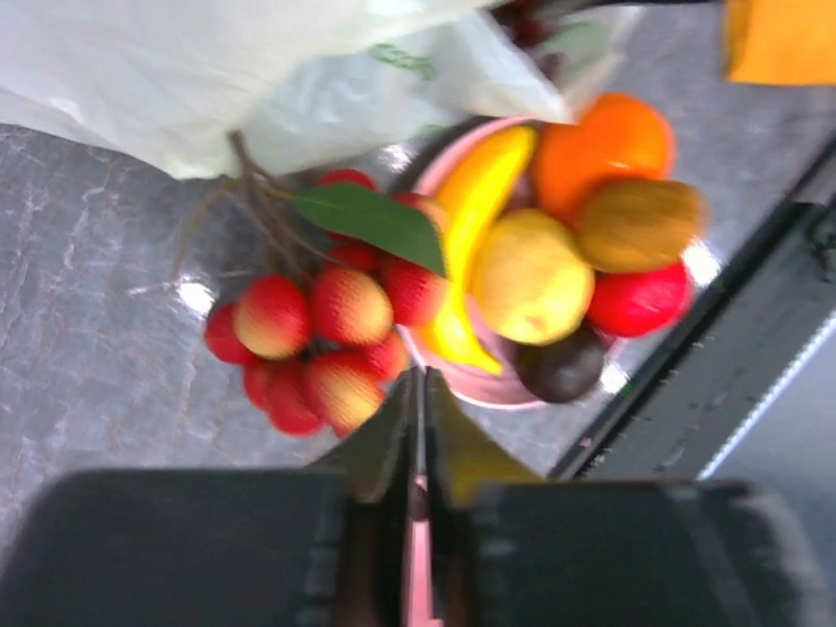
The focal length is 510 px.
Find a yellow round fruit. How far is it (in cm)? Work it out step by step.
Location: (528, 273)
Endpoints: (479, 248), (585, 312)
Span in pixels = √((585 − 479)² + (312 − 248)²) = 124 px
Actual span ≈ 7.5 cm
Distance from the camera = focal length × actual span ÷ span in pixels = 510 × 7.5 ÷ 124 = 30.8 cm
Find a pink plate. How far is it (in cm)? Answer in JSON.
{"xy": [489, 384], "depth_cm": 36.6}
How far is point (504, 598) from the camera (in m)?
0.03
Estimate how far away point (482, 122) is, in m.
0.33
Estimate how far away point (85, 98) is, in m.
0.17
